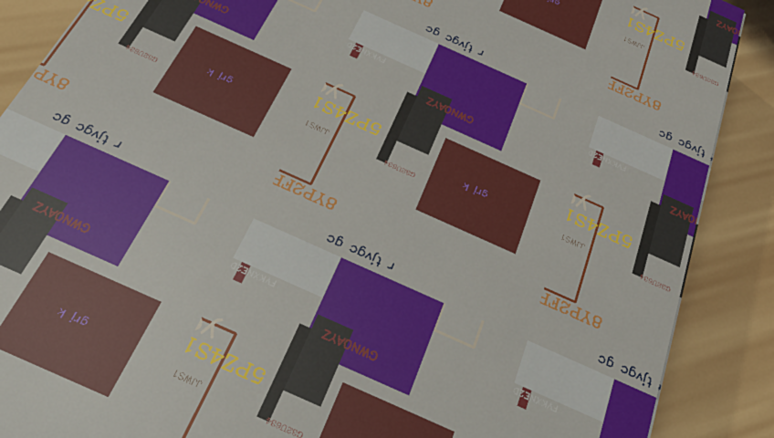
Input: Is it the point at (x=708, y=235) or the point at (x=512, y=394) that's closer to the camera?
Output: The point at (x=512, y=394)
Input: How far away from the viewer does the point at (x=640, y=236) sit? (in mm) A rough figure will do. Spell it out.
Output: Two hundred eight millimetres
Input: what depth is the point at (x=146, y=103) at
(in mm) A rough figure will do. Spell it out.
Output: One hundred ninety-six millimetres
